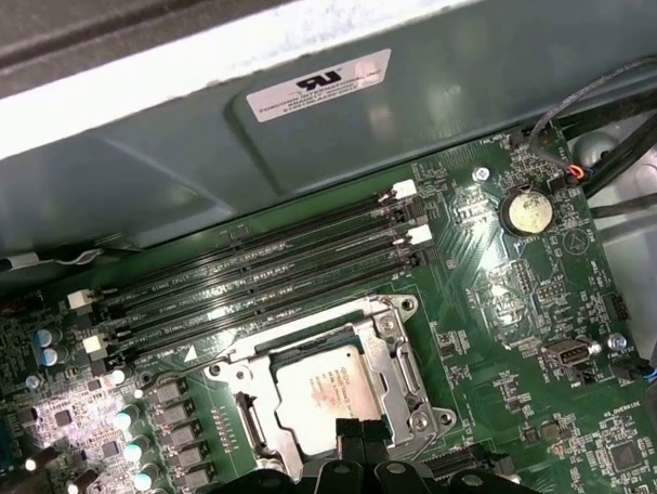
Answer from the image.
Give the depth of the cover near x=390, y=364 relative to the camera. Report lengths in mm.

190 millimeters

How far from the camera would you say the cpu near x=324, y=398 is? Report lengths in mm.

189 millimeters

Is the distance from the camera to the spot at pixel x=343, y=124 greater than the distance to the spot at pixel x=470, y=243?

nope

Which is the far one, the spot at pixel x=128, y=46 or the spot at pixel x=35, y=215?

the spot at pixel x=35, y=215

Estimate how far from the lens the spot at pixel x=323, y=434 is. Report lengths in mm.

189 millimeters

